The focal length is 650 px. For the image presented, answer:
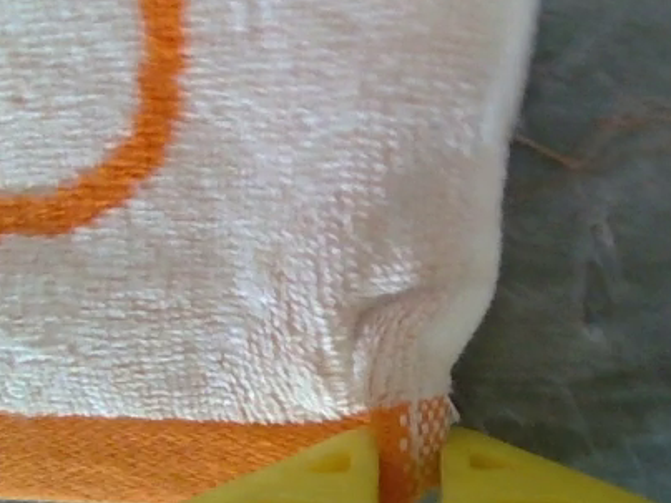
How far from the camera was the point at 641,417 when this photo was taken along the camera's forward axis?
0.09 metres

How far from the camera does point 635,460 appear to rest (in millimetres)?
87

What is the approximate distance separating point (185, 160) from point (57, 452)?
0.165ft

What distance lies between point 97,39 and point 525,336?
7.1 cm

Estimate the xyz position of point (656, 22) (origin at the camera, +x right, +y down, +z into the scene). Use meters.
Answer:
(0.039, -0.028, 0.074)

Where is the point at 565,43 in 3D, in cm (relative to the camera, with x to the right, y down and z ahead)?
(2.9, -2.6, 7.7)

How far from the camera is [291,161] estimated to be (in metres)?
0.09

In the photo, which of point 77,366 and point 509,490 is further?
point 77,366

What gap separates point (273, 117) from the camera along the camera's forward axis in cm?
8.7

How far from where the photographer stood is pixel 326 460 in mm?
82

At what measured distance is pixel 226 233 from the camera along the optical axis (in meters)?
0.09

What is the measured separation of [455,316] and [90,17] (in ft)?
0.21

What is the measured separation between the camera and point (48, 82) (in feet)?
0.30

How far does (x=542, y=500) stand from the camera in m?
0.07

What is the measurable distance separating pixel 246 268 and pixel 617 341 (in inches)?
2.03

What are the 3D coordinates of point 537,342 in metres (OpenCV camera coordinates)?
(0.028, 0.012, 0.087)

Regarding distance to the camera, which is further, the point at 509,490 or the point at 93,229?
the point at 93,229

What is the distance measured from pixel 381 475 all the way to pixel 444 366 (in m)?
0.02

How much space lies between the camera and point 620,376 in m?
0.09

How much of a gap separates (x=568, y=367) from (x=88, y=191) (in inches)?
2.79
